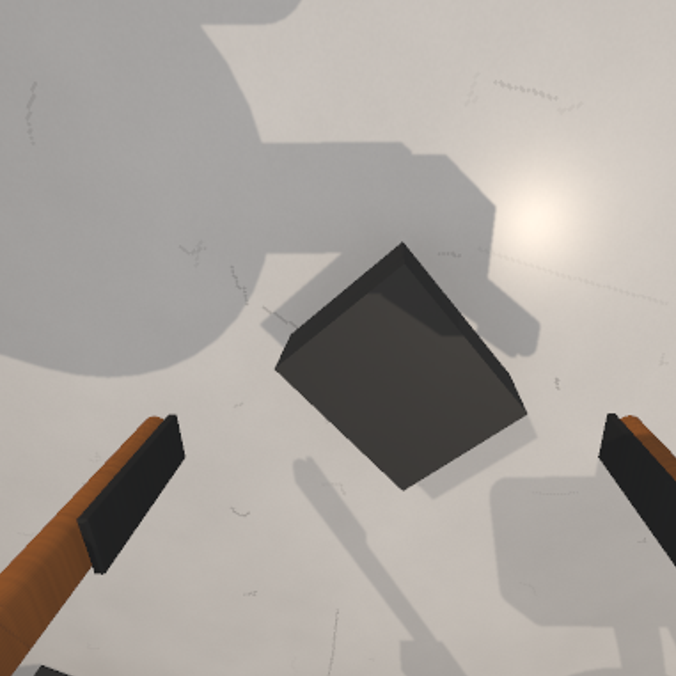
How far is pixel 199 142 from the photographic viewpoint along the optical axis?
10.9cm

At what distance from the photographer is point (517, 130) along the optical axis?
0.331 feet

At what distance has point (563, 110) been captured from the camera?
9.8 centimetres

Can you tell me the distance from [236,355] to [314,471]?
43mm

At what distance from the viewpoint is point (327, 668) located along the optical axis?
18.4 cm

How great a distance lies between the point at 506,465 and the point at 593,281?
0.191ft

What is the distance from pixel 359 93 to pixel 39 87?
0.216 feet

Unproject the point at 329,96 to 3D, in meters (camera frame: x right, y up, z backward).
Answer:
(-0.001, 0.049, -0.103)

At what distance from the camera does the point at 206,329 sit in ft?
0.42

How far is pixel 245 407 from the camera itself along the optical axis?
0.14m

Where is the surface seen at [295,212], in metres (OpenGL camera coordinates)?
(-0.009, 0.028, -0.113)

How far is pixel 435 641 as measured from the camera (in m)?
0.17

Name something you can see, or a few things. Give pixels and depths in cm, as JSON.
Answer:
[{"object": "block", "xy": [401, 371], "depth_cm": 10.5}]

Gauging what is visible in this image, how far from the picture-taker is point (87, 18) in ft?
0.34
